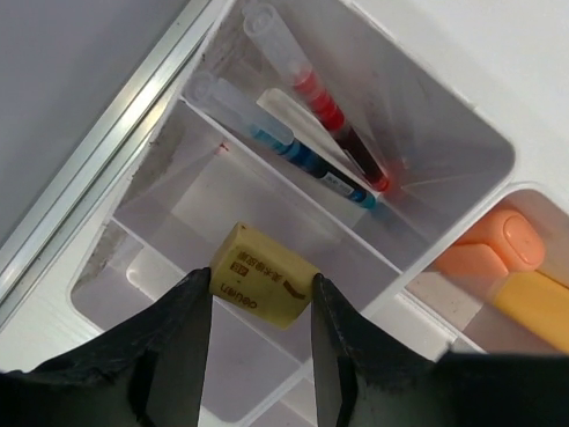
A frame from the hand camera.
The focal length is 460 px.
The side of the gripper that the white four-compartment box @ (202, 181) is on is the left.
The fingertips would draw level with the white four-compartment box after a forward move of 0.102m.
